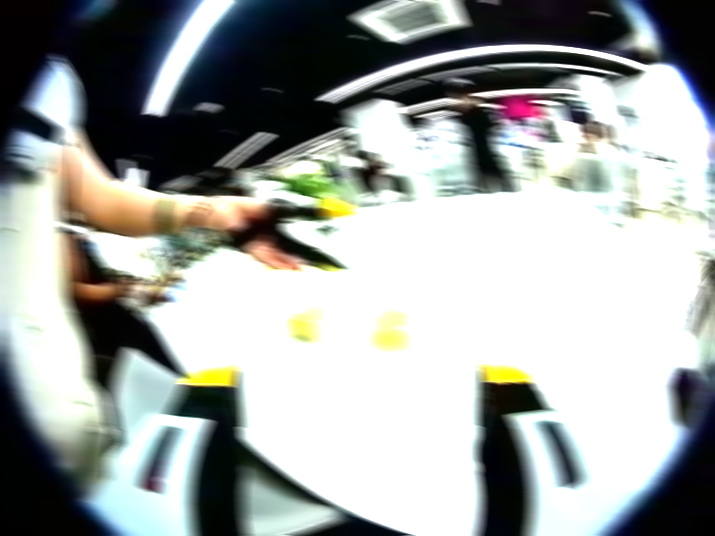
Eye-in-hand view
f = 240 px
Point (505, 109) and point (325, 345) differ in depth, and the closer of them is point (325, 345).
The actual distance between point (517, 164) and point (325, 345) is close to 3.3 m.
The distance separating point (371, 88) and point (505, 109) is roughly 3.4 m.
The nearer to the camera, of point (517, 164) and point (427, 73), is point (517, 164).
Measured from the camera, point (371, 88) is 4.3 m away.
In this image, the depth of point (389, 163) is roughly 5.1 m.
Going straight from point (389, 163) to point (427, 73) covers 2.4 m.
